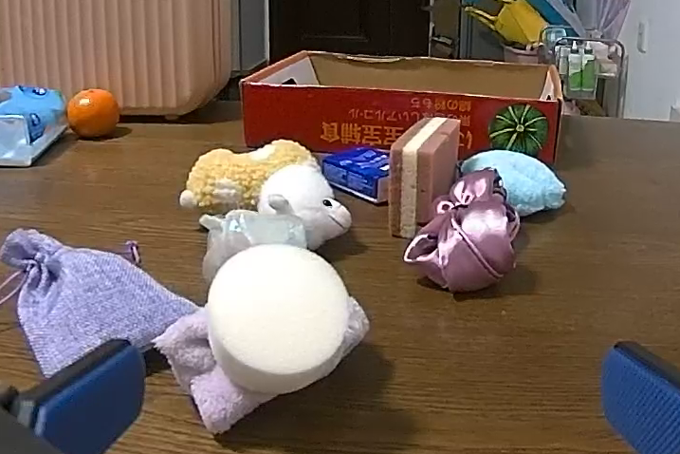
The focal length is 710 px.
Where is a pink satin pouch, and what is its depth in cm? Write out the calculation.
Location: (469, 236)
Edges: (429, 282), (507, 201)
Size in the image = √((507 − 429)² + (282 − 201)²) = 112 px
True size ≈ 7.3 cm
Distance = focal length × true size / size in the image = 710 × 7.3 / 112 = 46.3 cm
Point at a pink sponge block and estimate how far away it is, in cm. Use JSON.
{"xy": [422, 175], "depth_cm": 51.0}
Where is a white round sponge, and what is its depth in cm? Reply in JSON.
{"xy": [275, 317], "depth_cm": 28.3}
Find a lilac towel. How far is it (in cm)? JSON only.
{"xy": [215, 381], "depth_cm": 30.3}
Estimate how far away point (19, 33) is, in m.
0.81
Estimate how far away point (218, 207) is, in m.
0.53
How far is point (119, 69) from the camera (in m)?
0.82
